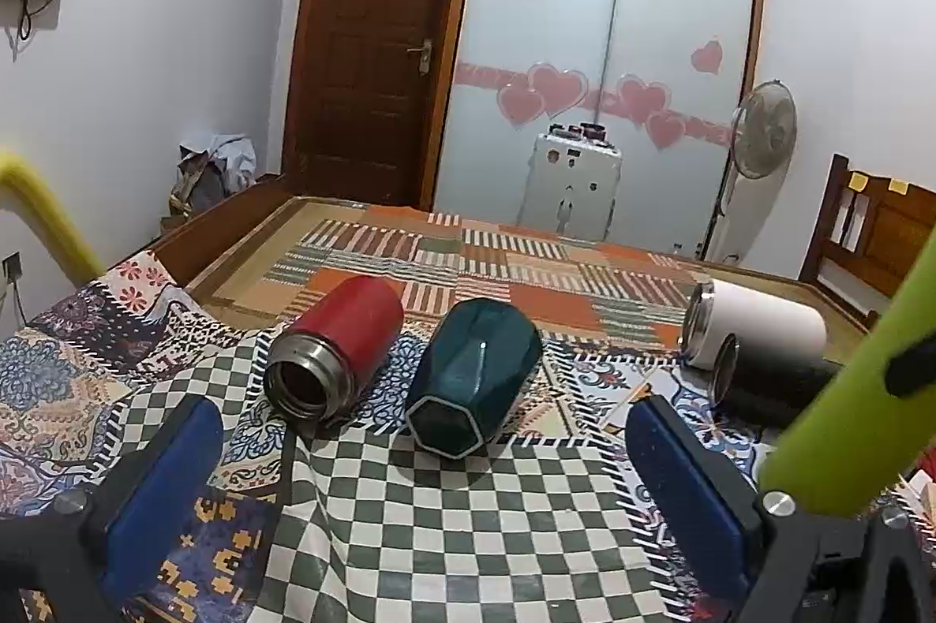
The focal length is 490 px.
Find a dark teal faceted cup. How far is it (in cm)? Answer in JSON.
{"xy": [483, 352], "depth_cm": 26.2}
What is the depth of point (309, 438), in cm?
26.1
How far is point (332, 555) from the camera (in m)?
0.172
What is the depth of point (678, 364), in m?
0.398
